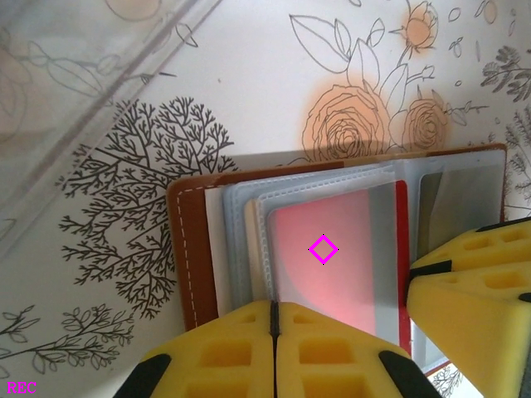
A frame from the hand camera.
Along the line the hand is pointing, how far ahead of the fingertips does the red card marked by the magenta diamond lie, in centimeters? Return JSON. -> {"value_cm": 1.4}
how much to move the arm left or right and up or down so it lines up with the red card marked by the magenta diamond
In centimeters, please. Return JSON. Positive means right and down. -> {"right_cm": 1.5, "down_cm": -1.4}
